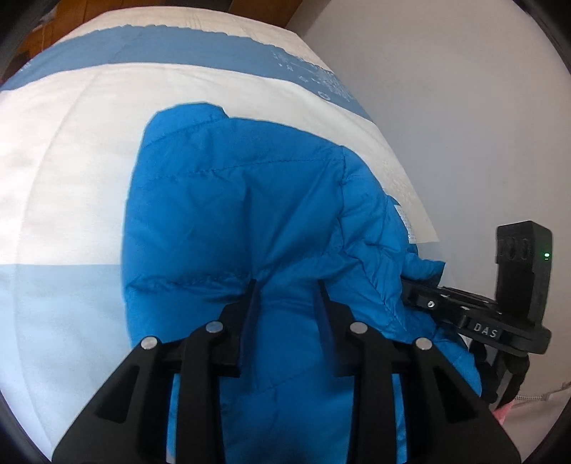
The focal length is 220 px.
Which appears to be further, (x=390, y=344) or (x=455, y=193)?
(x=455, y=193)

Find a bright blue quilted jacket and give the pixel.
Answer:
(232, 214)

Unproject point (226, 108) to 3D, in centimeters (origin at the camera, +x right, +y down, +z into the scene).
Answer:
(-7.8, -16.4, 24.3)

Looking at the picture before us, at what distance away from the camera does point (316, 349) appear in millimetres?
103

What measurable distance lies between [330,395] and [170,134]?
180 millimetres

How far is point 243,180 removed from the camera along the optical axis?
0.406 feet

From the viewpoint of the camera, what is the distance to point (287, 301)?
11.9 cm

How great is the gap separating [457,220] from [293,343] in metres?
0.65

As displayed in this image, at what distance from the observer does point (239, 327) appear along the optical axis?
0.08 meters

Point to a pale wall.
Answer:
(464, 125)

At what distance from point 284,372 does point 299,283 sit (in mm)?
52

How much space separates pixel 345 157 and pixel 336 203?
0.121 ft

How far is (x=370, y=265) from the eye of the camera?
0.14 meters

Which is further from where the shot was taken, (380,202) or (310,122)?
(310,122)

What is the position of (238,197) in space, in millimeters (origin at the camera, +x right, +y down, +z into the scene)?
(-27, -21, 122)

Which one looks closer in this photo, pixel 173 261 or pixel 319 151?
pixel 173 261

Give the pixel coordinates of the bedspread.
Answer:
[71,143]

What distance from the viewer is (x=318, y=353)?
3.99 inches

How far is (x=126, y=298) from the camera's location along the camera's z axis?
90 mm

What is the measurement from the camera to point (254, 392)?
0.267 feet
